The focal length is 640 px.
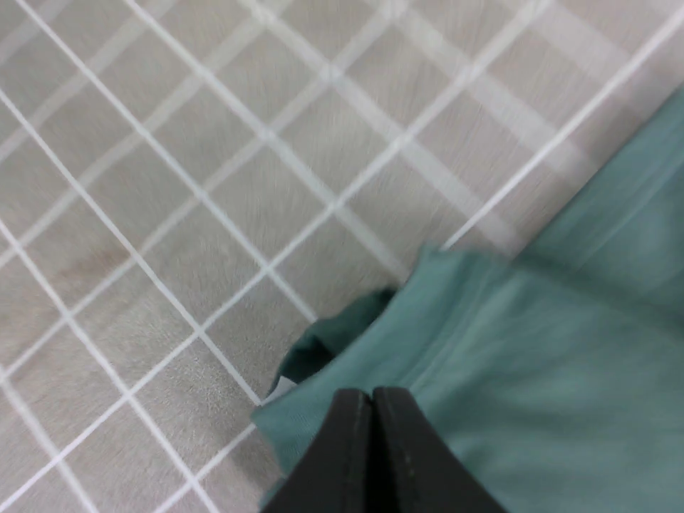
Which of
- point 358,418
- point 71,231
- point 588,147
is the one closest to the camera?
point 358,418

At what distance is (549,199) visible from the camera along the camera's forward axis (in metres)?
0.28

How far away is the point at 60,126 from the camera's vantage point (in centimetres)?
35.8

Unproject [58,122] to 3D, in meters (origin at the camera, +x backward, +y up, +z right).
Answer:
(-0.359, 0.074, -0.156)

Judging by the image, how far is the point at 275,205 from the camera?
312 mm

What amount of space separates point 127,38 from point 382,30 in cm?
14.6

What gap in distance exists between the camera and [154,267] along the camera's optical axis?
31.6cm

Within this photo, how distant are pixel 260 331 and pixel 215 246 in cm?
5.0

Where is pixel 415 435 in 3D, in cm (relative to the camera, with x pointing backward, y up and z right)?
(-9.4, -2.6, 1.1)

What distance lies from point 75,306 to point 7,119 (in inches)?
4.99

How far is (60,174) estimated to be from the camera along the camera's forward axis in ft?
1.14

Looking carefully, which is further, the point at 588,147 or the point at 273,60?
the point at 273,60

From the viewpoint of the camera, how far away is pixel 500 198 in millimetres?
289

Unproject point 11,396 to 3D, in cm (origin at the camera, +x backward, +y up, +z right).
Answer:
(-30.8, -6.6, -15.6)

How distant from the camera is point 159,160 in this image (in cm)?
33.5

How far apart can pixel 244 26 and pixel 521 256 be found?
0.634 ft

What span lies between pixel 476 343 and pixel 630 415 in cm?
6.2

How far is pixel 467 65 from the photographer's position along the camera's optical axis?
0.31m

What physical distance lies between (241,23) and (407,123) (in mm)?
113

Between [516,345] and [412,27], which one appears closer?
[516,345]

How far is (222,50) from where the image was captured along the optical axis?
349 millimetres

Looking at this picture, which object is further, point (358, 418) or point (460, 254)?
point (460, 254)

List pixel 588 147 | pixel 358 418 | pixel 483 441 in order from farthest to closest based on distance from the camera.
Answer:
pixel 588 147, pixel 483 441, pixel 358 418
